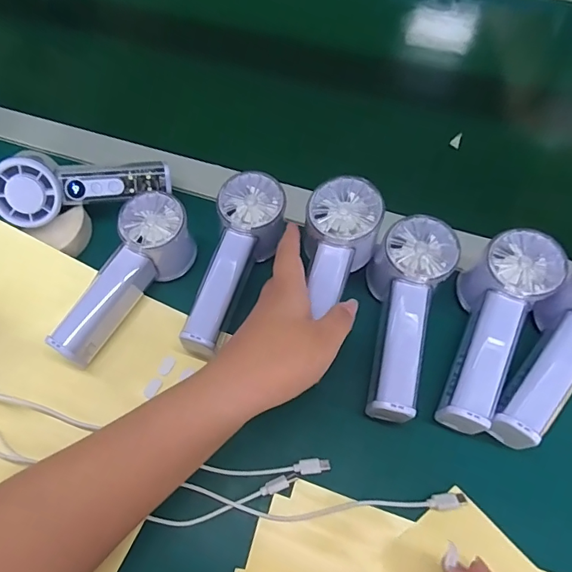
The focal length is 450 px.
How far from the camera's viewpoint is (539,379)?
0.34 meters

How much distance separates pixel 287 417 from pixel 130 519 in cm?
14.4

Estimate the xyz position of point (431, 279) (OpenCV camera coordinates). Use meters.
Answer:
(0.104, -0.001, 0.363)

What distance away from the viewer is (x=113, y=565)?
276 mm

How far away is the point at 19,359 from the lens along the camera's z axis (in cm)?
36.3

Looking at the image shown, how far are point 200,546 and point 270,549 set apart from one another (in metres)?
0.05

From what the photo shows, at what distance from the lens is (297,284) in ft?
1.04

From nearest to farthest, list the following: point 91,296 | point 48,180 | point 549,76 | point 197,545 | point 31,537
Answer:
1. point 31,537
2. point 197,545
3. point 91,296
4. point 48,180
5. point 549,76

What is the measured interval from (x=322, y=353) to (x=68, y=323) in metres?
0.19

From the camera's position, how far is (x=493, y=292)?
0.36 m

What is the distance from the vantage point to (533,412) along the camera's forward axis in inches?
12.82

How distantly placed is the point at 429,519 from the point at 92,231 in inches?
14.57

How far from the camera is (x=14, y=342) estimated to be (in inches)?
14.39

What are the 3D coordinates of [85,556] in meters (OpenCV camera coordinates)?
(-0.125, 0.168, 0.249)

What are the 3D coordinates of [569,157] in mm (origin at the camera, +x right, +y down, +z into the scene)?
(672, -297, 1264)

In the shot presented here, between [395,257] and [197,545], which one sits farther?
[395,257]

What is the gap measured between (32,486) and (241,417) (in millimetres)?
130

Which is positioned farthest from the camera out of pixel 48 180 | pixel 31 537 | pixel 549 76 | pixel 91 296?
pixel 549 76

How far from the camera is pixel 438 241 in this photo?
0.37 m

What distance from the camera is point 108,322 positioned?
0.35m

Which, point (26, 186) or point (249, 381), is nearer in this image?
point (249, 381)

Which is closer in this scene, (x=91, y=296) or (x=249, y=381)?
(x=249, y=381)

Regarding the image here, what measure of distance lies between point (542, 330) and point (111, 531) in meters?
0.35
